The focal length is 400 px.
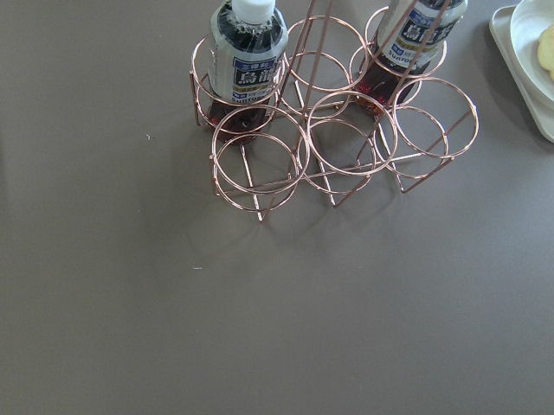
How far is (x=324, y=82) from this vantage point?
517 millimetres

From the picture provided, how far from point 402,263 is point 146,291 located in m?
0.286

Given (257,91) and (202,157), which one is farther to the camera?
(202,157)

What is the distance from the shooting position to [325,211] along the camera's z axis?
471mm

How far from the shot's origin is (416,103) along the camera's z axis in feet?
1.729

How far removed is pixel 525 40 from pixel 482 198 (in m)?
0.251

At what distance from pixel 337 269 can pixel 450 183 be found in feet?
0.606

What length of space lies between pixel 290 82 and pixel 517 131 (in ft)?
1.014

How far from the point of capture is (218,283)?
0.433 m

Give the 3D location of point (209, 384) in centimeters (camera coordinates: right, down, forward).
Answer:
(-6.8, 17.6, 40.6)

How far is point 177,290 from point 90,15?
358 mm

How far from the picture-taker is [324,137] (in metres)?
0.496

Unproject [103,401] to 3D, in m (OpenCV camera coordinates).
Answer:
(-0.169, 0.186, 0.389)

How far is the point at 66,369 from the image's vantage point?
0.393 m

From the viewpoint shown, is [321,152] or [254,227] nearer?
[254,227]

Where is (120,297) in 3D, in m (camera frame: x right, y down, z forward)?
(-0.162, 0.091, 0.417)

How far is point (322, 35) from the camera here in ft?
1.733

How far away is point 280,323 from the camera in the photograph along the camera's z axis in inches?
16.94

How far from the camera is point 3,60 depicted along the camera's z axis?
0.468 m

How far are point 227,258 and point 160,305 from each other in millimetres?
84

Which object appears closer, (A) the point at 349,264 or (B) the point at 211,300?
(B) the point at 211,300

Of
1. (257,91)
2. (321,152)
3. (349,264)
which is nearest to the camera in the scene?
(257,91)

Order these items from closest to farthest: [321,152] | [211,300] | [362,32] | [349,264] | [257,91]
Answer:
[257,91]
[211,300]
[349,264]
[321,152]
[362,32]
